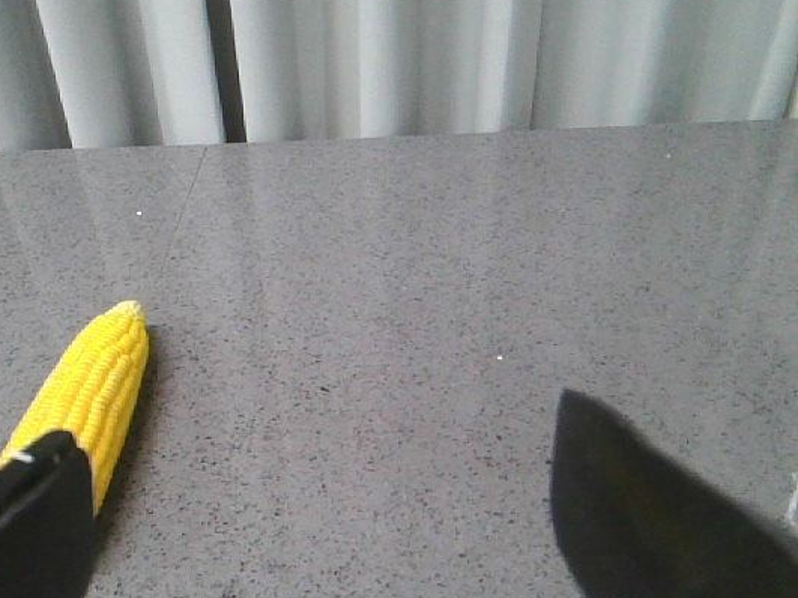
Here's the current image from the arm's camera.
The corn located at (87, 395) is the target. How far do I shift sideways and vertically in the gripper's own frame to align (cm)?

The gripper should go 11.6 cm to the left and 11.5 cm down.

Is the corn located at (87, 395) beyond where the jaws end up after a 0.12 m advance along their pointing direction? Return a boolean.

true

